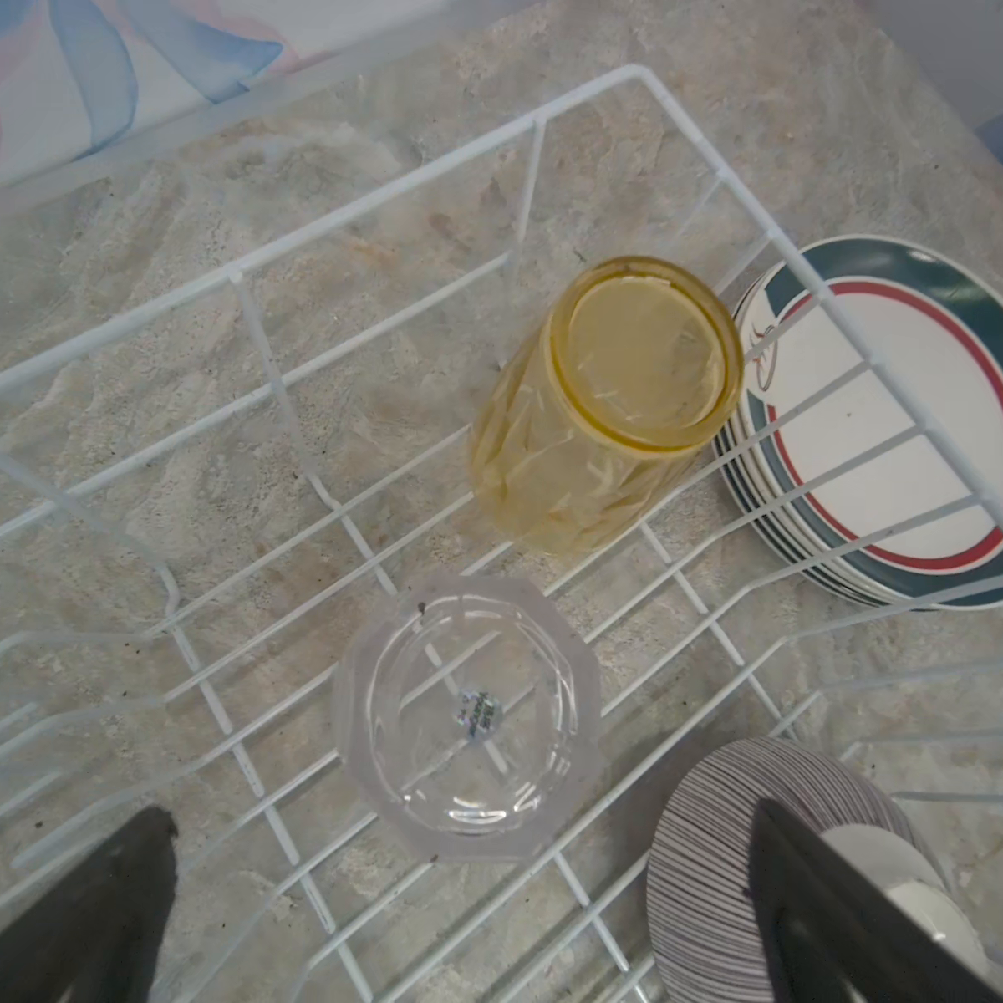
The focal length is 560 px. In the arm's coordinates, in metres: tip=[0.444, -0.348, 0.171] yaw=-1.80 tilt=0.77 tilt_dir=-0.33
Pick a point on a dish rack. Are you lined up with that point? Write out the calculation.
Dish rack: pixel (310, 913)
Going straight down, the gripper lands at: (427, 797)
Offset right in the image ≈ -0.038 m
Offset up in the image ≈ -0.054 m
Image right, in the arm's axes = (cos(yaw), sin(yaw)) = (cos(-1.80), sin(-1.80)) = (-0.227, -0.974)
Image up, in the arm's axes = (-sin(yaw), cos(yaw)) = (0.974, -0.227)
Move = offset right × image right + offset up × image up = -0.038 × (-0.227, -0.974) + (-0.054) × (0.974, -0.227) = (-0.044, 0.049) m
Goal = tip + move = (0.444, -0.348) + (-0.044, 0.049) = (0.400, -0.299) m
Distance to move = √((-0.044)² + 0.049²) = 0.066 m
Lined up (within 0.02 m)? 0.066 ≥ 0.02, so no
